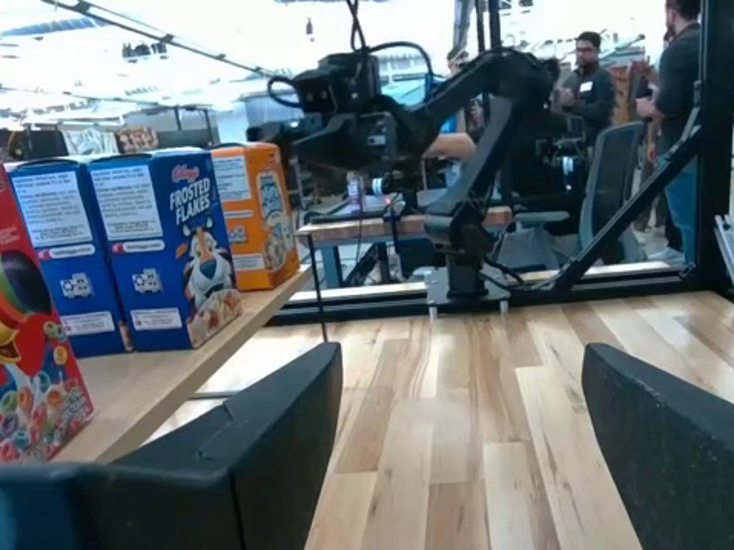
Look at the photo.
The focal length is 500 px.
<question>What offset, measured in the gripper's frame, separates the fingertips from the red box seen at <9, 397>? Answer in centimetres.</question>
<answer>That's 17.2 cm left, 5.3 cm down and 6.8 cm forward.</answer>
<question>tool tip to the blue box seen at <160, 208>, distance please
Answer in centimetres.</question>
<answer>About 25.4 cm.</answer>
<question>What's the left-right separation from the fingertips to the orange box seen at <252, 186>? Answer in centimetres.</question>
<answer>It's 14.6 cm left.</answer>
